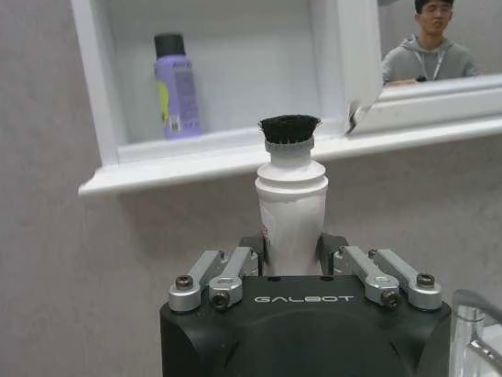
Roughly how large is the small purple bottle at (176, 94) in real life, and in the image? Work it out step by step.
True span ≈ 12.1 cm
Opposite edges: (167, 33), (183, 137)
Span in the image = sqrt((183 - 167)^2 + (137 - 33)^2) = 105 px
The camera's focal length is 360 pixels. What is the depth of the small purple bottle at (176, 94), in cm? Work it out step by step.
Depth = focal length * true span / span in the image = 360 * 12.1 / 105 = 41.5 cm
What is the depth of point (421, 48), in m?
0.470
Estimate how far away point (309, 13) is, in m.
0.494
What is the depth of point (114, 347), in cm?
51.1
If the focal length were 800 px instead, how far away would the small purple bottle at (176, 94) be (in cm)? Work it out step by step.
Depth = focal length * true span / span in the image = 800 * 12.1 / 105 = 92.2 cm
